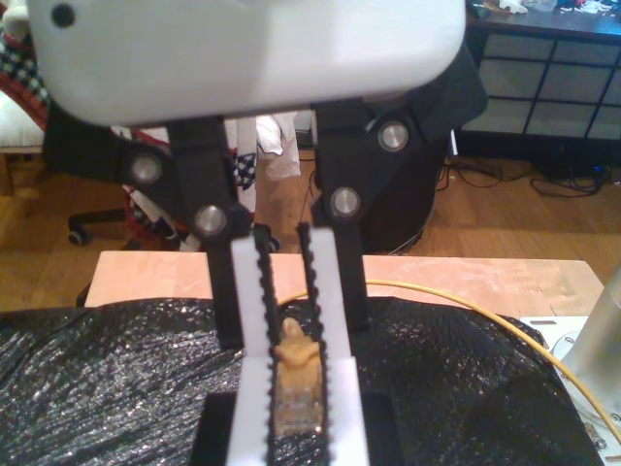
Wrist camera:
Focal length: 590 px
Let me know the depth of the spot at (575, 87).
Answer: 211.7cm
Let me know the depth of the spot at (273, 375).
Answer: 12.5cm
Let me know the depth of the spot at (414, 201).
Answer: 174.6cm
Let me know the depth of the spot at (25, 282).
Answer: 158.7cm
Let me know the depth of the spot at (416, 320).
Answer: 53.9cm
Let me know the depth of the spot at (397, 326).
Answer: 53.2cm
